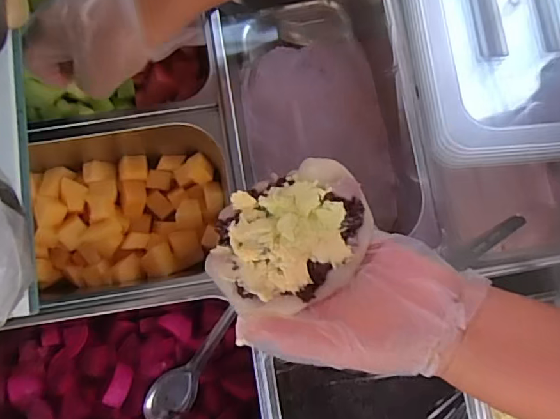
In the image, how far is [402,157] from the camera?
1.686ft

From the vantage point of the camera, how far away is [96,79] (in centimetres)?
39.7

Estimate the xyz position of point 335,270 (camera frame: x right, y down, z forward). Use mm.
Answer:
(38, 42, 341)

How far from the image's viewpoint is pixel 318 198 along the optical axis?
1.110 feet

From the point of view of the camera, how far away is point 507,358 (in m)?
0.289

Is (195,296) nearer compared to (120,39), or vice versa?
(120,39)

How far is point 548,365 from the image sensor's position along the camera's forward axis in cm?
28.3

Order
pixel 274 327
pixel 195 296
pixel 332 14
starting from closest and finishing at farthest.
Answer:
pixel 274 327
pixel 195 296
pixel 332 14

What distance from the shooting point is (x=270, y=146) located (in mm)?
515

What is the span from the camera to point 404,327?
0.299 metres

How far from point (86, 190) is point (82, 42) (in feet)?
0.582

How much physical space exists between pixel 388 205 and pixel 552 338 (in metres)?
0.232

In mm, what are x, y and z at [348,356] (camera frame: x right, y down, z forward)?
(40, 86, 292)

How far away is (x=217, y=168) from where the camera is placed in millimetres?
523

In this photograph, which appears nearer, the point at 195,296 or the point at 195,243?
the point at 195,296

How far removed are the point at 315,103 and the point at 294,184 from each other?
0.196m

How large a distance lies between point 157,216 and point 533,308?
367 millimetres

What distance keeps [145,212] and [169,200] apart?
0.104ft

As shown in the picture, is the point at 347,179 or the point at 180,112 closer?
the point at 347,179

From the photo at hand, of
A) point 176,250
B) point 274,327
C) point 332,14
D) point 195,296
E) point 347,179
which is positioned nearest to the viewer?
point 274,327

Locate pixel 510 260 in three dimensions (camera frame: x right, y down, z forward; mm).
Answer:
(207, 46, 452)

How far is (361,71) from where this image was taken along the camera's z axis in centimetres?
53.0
